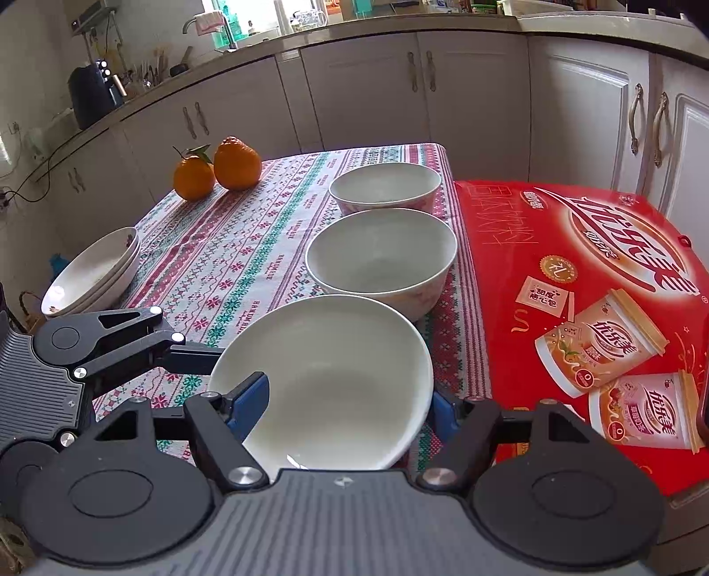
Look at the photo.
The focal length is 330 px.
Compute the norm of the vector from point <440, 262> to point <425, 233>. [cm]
3.2 cm.
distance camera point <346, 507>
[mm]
47 mm.
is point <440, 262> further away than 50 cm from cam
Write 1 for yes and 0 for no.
0
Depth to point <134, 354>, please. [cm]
15.1 cm.
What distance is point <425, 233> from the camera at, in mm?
256 mm.
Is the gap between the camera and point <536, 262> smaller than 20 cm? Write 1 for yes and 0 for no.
0
